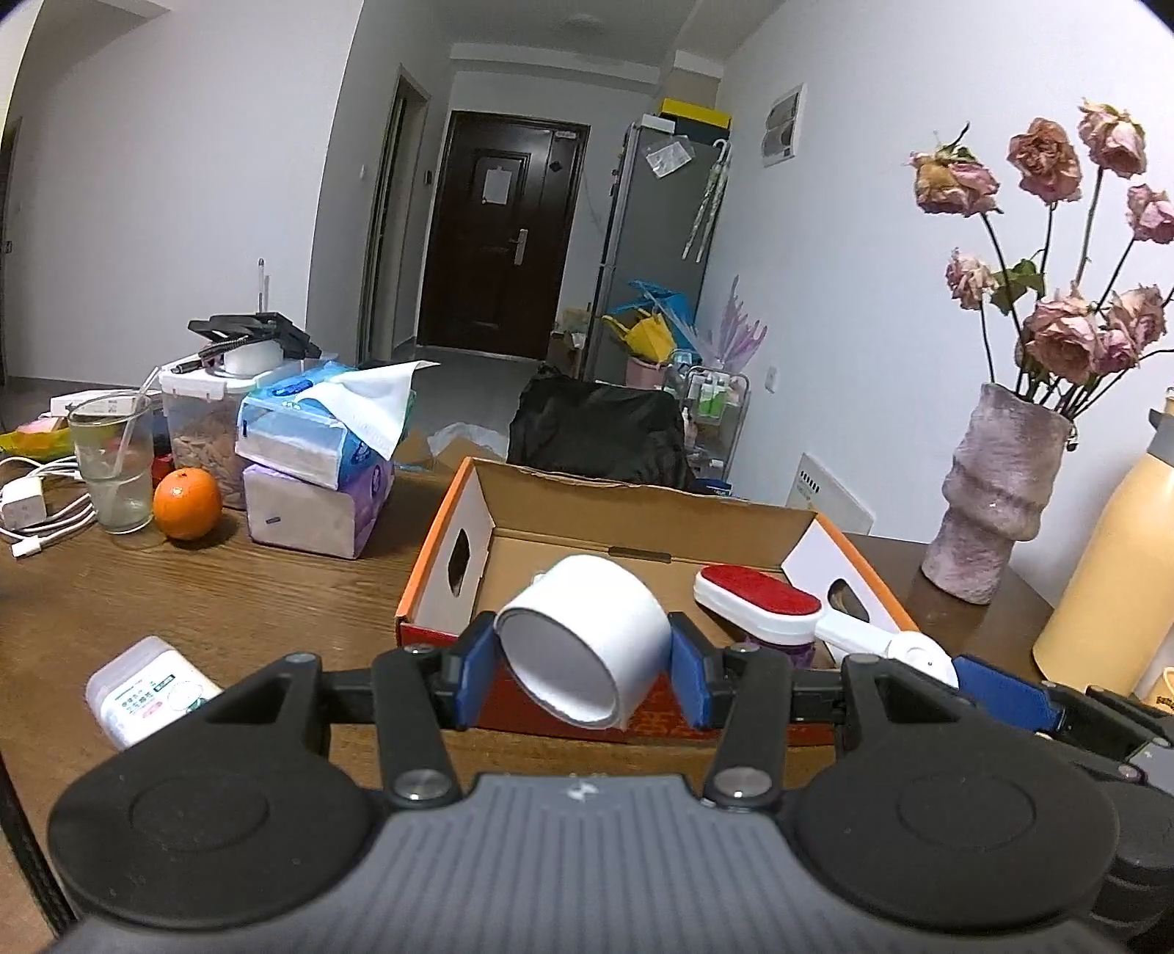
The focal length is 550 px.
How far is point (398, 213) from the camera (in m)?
3.44
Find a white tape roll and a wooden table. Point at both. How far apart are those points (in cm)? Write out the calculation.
White tape roll: at (588, 639), depth ≈ 12.3 cm
Wooden table: at (243, 588), depth ≈ 34.3 cm
Gap in the image plane ≈ 25.4 cm
Depth gap = 34.3 − 12.3 = 22.0 cm
Distance = √(gap in the image plane² + depth gap²) = √(25.4² + 22.0²) = 33.6 cm
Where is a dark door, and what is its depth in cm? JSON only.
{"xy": [500, 228], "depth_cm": 419.4}
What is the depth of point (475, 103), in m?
3.67
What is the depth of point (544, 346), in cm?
464.1
